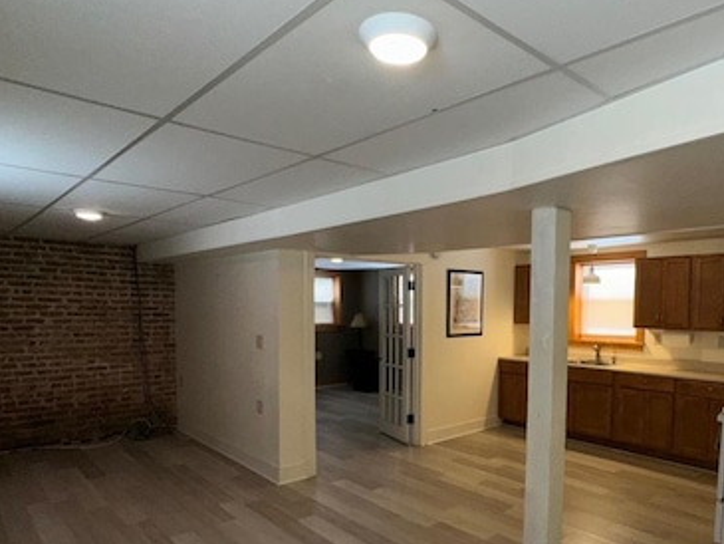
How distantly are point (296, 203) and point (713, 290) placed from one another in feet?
12.9

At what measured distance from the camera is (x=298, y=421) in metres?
4.53

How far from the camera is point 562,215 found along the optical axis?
7.61 feet

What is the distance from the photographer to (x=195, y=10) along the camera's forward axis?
1343mm

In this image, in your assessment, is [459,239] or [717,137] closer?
[717,137]

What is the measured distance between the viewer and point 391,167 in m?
2.60

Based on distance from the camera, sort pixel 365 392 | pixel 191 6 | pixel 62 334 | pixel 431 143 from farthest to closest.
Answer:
pixel 365 392 → pixel 62 334 → pixel 431 143 → pixel 191 6

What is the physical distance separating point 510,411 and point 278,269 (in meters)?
3.42

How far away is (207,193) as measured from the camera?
3.36m

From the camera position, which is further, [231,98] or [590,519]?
[590,519]

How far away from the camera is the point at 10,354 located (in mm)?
5688

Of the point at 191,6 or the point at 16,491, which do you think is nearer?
the point at 191,6

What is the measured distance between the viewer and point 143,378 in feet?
20.8

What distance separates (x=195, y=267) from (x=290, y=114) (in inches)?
178

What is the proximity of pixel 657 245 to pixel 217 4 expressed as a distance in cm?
504

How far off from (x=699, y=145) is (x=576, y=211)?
1050 millimetres

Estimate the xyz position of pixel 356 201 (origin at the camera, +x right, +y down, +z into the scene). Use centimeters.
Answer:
(0, -39, 305)

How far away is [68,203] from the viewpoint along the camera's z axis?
3.82 meters

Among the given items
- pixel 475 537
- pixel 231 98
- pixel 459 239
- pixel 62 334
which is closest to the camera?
pixel 231 98

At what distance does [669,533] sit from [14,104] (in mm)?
4144

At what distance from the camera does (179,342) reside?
21.3 feet

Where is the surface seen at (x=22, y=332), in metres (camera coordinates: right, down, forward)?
(-3.41, 0.70, 5.77)

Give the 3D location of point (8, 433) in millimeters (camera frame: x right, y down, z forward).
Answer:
(-3539, 1720, 5607)
